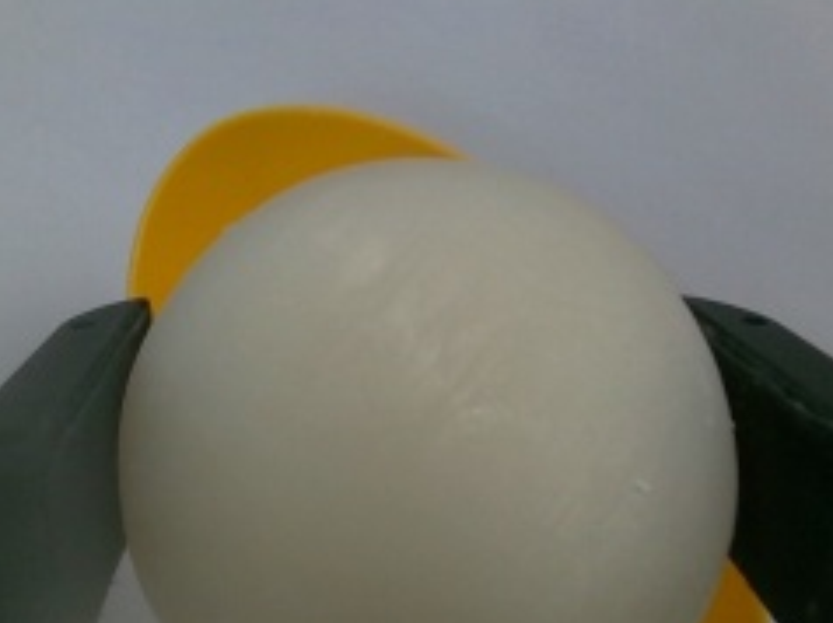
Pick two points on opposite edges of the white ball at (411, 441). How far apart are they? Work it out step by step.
Real size: about 6.1 cm
Edge pixels: (124, 441), (729, 441)
Size in the image = 729 - 124 = 605 px
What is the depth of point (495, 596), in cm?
6.4
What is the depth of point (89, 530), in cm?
7.4
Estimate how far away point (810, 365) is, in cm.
7.8
